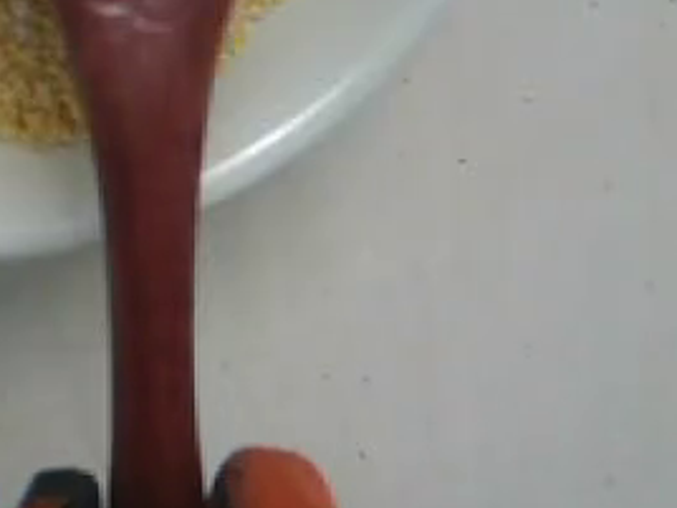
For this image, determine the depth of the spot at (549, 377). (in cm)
29.1 cm
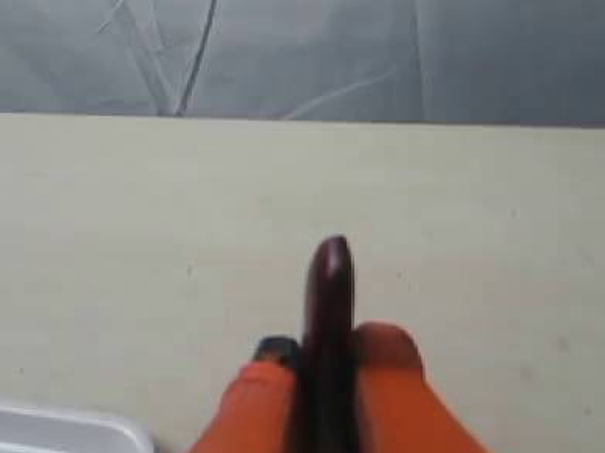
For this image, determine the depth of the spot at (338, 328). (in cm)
10.8 cm
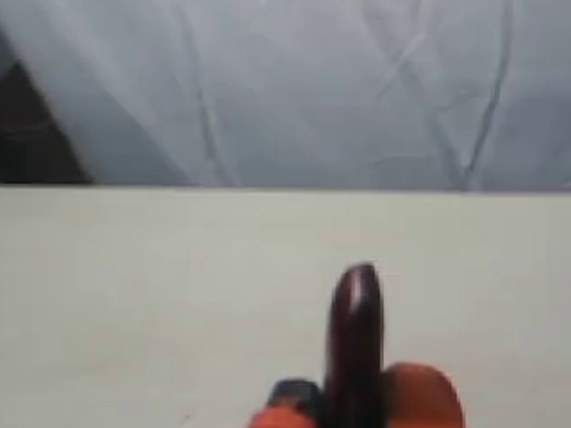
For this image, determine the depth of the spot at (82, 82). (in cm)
91.8 cm
